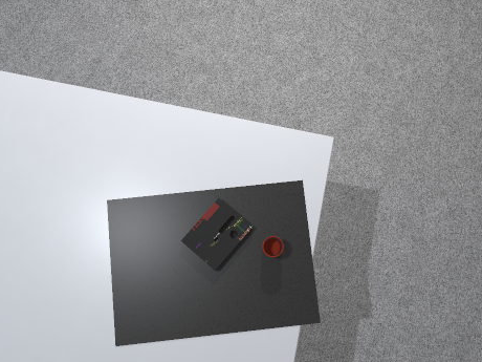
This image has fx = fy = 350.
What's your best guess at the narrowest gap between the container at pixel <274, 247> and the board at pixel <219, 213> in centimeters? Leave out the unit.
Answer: 4
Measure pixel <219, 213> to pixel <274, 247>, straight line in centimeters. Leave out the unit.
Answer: 13
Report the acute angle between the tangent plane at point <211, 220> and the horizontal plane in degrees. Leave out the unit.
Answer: 0
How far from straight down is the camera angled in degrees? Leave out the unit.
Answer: 12
